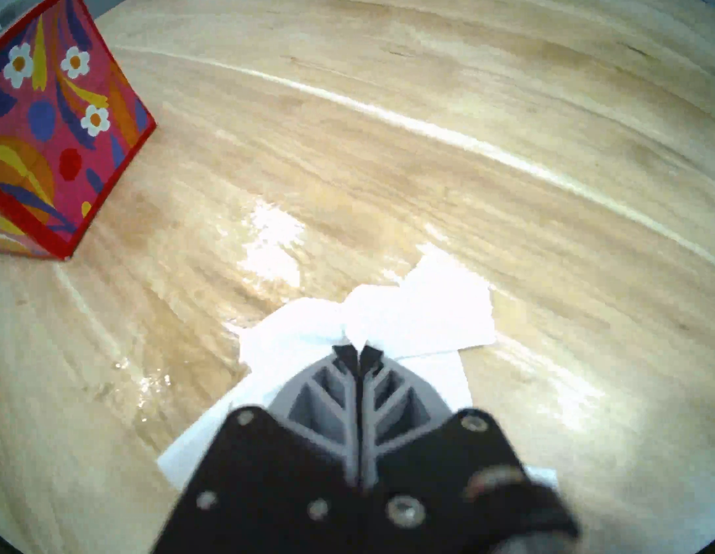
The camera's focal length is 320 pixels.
Operator: What's the distance to the surface at (182, 369) from the camera position in cm?
Robot: That's 12.9 centimetres.
Operator: Depth of the crumpled thin white paper tissue @ (419, 318) from the viewer in cm?
Robot: Around 12.7 centimetres.
Operator: What's the distance from my viewpoint to the surface at (77, 354) in cm?
Robot: 13.7 centimetres from the camera.
Operator: Determine whether the surface at (295, 83) is located at a distance greater than 30 centimetres from the camera.
Robot: No
